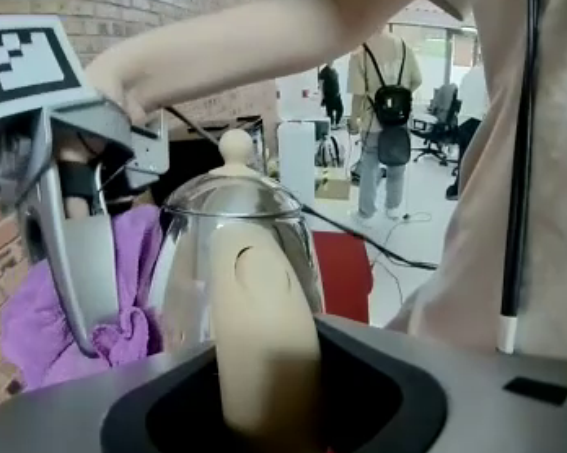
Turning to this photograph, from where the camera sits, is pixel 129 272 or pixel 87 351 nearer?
pixel 87 351

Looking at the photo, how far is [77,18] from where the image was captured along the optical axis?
0.428 m

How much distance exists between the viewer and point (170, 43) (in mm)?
141

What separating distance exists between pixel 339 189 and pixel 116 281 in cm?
257.1

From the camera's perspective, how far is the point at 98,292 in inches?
4.14

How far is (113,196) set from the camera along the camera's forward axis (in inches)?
5.77

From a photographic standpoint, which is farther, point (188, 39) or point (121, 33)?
point (121, 33)

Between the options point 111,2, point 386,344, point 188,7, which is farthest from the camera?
point 188,7

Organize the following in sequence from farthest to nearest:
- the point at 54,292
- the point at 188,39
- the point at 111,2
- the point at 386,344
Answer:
1. the point at 111,2
2. the point at 188,39
3. the point at 54,292
4. the point at 386,344

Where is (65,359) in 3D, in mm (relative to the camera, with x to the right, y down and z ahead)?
(-108, 71, 91)

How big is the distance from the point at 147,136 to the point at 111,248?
9.4 cm

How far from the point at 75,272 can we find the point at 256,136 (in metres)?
0.969

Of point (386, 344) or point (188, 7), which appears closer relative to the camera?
point (386, 344)

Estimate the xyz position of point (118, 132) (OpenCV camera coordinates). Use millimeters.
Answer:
(-93, -51, 114)

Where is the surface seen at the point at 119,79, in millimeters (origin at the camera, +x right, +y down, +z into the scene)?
(-117, -104, 134)

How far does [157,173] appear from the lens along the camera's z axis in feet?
0.538

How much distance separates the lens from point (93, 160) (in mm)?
113

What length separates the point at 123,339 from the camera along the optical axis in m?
0.108

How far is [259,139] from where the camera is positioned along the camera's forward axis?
1023mm

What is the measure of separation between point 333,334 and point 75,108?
0.157 m

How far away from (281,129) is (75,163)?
1.808 metres

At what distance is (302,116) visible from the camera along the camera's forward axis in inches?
68.29

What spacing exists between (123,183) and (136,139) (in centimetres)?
3.4
